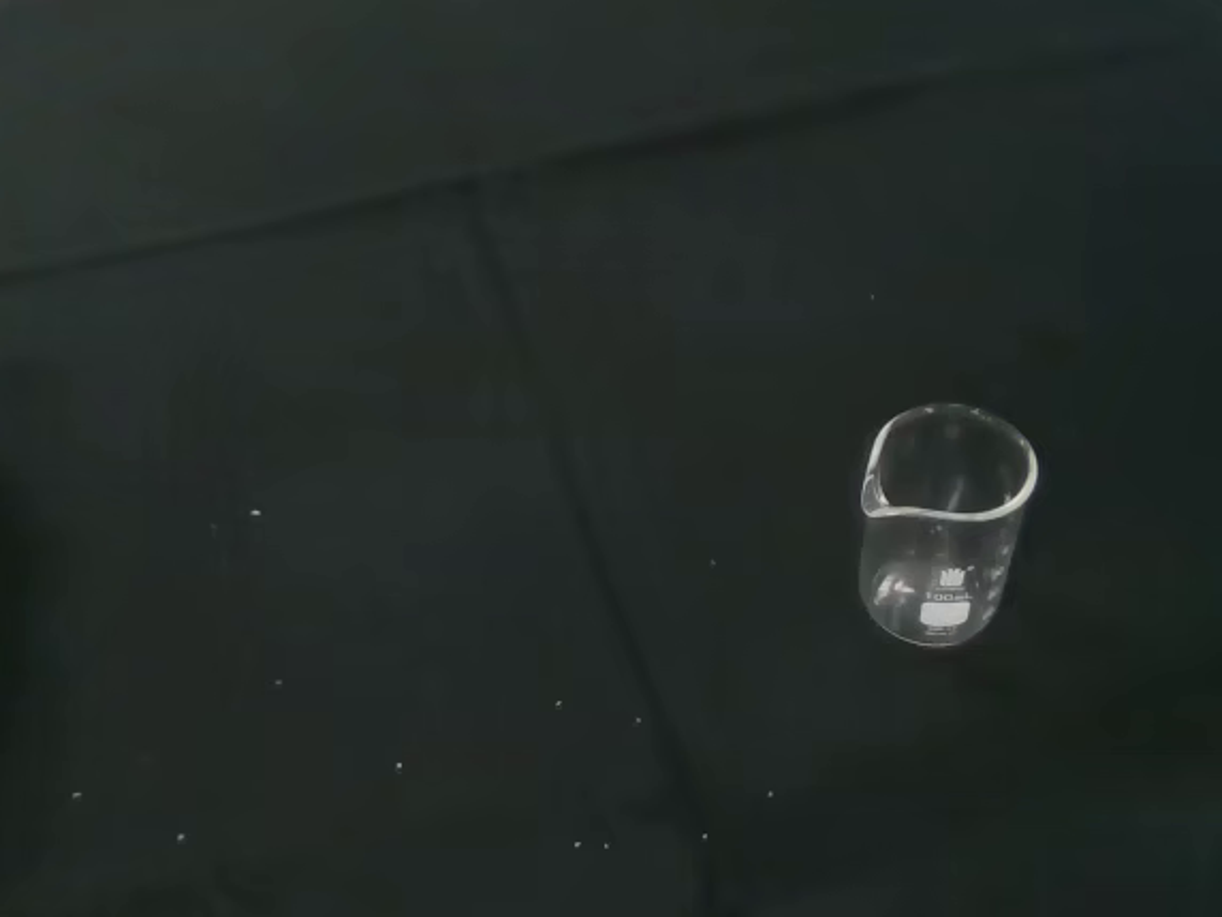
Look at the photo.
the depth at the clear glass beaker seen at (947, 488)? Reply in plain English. Its depth is about 46.6 cm.
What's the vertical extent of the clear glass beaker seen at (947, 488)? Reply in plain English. It's 7.8 cm tall.
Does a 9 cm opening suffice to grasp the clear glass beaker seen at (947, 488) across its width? yes
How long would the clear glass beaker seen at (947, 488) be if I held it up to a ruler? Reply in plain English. close to 8.9 cm
